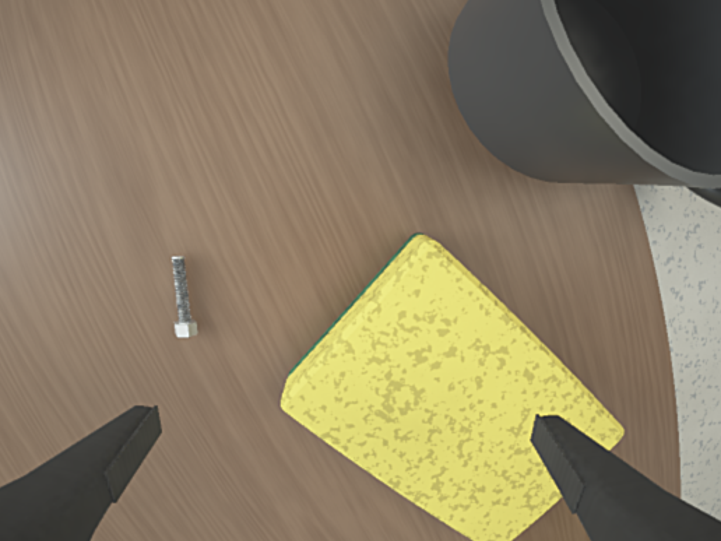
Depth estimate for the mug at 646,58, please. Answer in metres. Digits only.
0.143
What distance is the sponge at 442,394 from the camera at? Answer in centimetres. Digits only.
14.6
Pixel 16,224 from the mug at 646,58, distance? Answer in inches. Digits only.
10.4
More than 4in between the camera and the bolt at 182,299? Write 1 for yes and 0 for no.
1
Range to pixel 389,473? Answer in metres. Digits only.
0.151
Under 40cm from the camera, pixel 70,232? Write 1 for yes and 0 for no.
1
